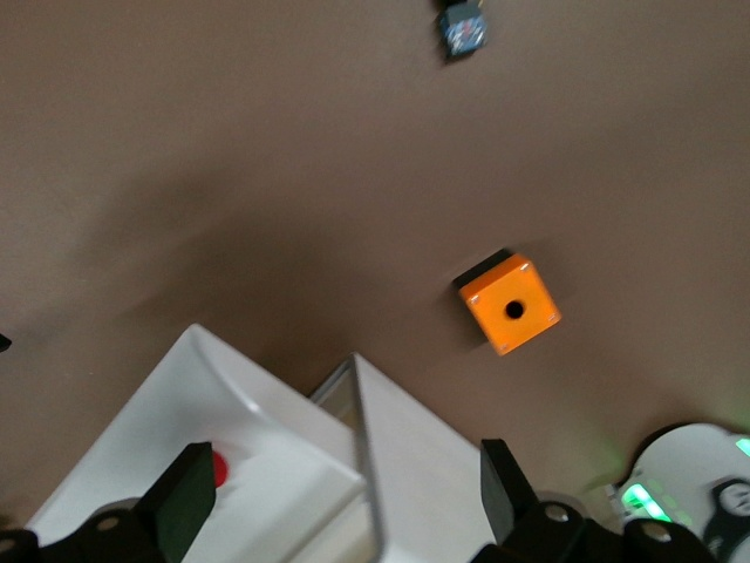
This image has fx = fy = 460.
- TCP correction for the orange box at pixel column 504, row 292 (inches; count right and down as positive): 6, -1
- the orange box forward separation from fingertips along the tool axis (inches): 12
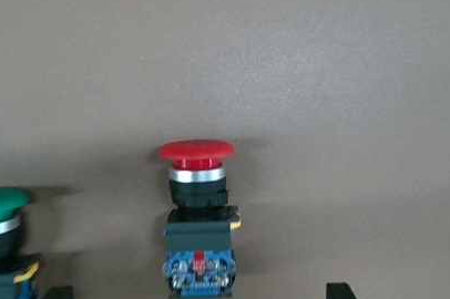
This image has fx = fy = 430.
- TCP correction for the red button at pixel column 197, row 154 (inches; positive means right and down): 0, -2
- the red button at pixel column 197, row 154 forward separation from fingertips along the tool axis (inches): 2
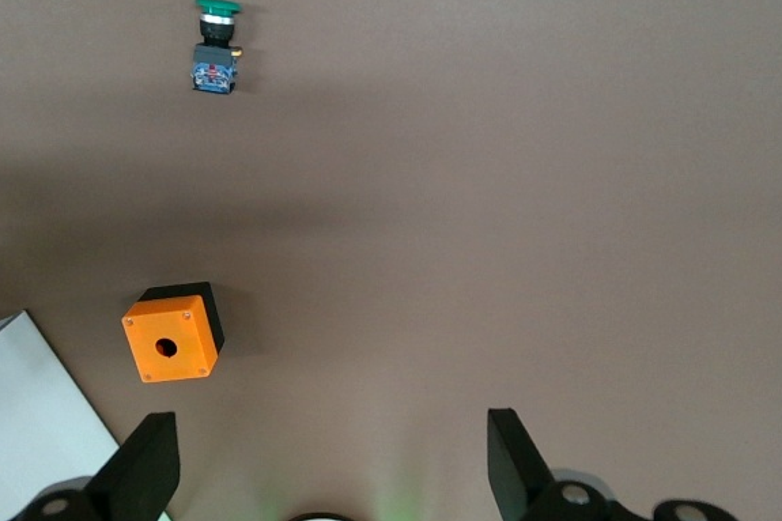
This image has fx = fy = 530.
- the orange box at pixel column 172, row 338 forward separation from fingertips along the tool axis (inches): 14
